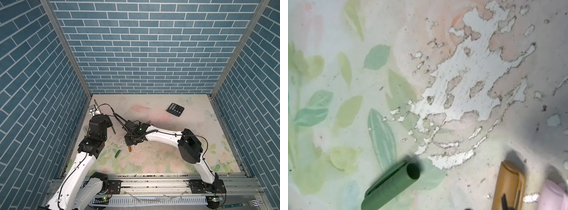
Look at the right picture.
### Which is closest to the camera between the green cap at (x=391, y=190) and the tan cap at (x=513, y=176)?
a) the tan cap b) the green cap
a)

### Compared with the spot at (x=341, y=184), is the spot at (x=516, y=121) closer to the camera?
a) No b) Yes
b)

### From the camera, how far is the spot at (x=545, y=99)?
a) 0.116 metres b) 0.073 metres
a)

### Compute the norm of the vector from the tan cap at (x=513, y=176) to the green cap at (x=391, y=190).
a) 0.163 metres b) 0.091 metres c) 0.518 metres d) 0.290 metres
b)

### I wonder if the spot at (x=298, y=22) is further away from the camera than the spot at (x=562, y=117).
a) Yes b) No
a)

